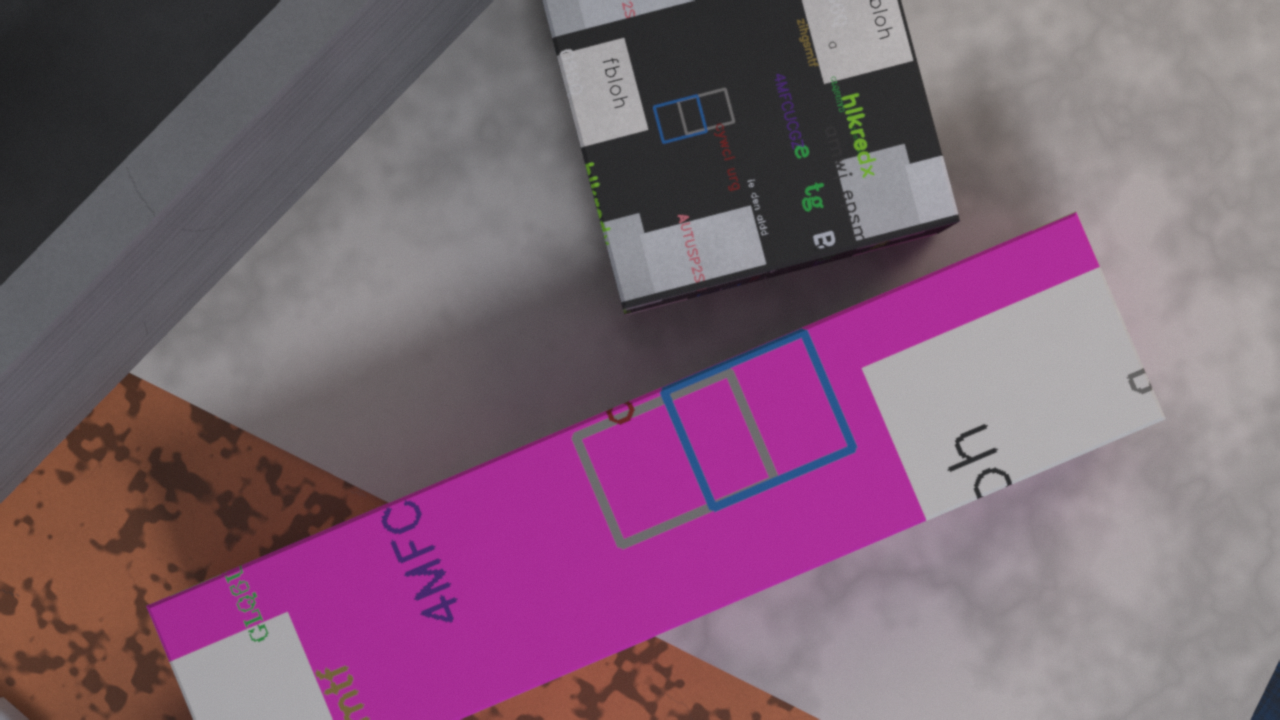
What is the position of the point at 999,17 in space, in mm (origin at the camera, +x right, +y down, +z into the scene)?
(81, -77, 399)

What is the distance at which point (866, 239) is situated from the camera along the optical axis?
0.37m

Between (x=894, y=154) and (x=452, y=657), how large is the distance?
13.9cm

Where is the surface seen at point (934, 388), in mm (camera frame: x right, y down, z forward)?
(60, 6, 361)

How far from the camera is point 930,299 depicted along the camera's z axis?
1.185ft

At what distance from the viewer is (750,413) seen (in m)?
0.36

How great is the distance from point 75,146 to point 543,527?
0.14 m

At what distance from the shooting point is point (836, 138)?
1.214 ft

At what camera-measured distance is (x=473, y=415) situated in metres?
0.40

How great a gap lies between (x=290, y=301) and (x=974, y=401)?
6.02 inches

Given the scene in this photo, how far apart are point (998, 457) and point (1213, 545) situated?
6.9 centimetres

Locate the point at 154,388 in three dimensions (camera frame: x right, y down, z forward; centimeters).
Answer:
(-10.9, 0.6, 39.8)

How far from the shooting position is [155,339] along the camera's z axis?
1.289 feet

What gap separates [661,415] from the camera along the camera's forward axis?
0.36 meters

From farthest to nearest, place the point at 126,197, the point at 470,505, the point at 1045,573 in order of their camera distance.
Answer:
the point at 1045,573 > the point at 470,505 > the point at 126,197

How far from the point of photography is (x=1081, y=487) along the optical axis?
0.40 metres

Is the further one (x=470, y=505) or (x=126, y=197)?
(x=470, y=505)

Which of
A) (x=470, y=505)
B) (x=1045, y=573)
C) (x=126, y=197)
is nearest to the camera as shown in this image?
(x=126, y=197)

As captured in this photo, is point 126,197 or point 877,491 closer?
point 126,197

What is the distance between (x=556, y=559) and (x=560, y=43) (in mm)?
108

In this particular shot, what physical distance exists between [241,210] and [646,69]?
8.9 cm

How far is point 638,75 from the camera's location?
370 mm

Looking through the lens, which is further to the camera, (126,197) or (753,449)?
(753,449)
